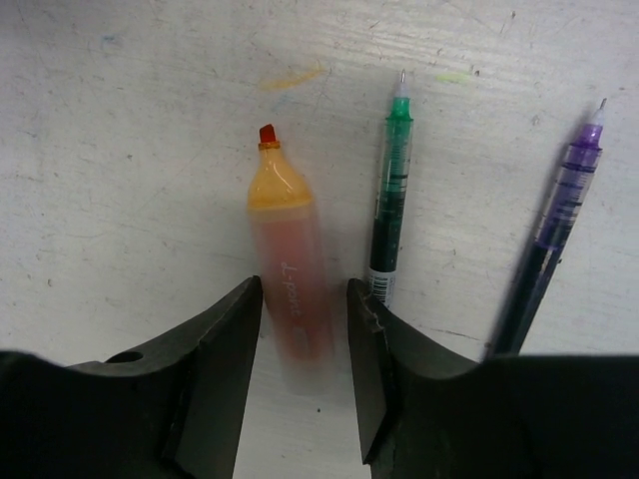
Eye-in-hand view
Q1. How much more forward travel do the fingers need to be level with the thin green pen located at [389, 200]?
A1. 1.2 cm

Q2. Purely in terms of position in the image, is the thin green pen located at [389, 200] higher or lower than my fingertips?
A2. Higher

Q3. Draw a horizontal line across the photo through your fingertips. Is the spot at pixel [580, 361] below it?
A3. Yep

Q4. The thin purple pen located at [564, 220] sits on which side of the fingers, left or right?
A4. Right

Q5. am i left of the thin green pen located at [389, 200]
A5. Yep

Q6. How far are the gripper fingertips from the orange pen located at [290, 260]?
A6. 1.5 cm

